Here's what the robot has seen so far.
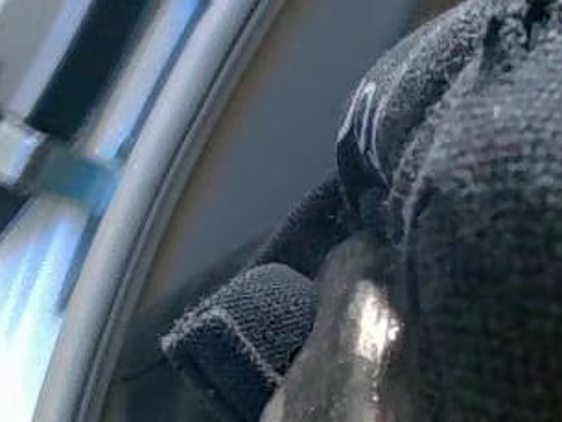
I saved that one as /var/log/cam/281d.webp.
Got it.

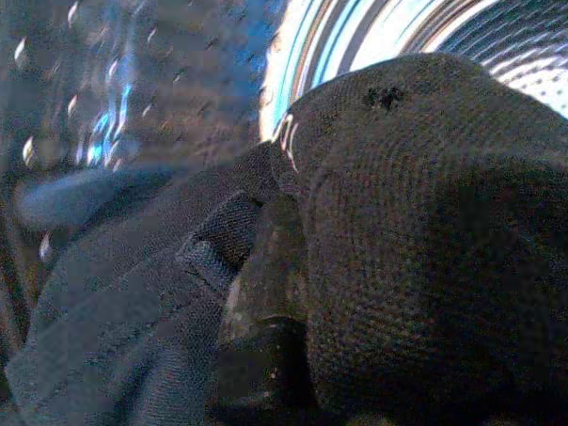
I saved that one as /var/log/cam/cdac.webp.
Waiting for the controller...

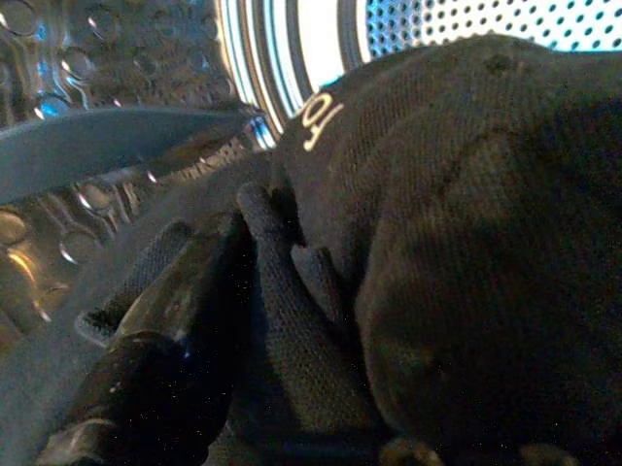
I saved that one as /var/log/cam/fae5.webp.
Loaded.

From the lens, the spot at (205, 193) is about 0.130 m away.
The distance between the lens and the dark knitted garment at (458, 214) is 0.055 m.
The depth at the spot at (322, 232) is 0.081 m.
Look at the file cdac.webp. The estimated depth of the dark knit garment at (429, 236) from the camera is 0.052 m.
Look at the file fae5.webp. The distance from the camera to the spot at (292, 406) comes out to 0.068 m.
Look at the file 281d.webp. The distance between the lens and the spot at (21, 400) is 0.197 m.
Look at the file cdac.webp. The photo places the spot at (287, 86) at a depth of 0.482 m.
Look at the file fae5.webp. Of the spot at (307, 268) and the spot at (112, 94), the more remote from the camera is the spot at (112, 94).
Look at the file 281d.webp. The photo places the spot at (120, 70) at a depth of 0.201 m.
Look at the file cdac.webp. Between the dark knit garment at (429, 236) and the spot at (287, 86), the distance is 0.461 m.
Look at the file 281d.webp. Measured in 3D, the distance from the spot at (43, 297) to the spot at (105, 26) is 0.072 m.
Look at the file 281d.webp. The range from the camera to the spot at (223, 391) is 0.096 m.
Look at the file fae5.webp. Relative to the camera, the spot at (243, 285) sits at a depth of 0.078 m.
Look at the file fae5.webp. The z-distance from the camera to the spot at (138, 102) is 0.355 m.
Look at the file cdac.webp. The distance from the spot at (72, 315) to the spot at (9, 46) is 0.227 m.
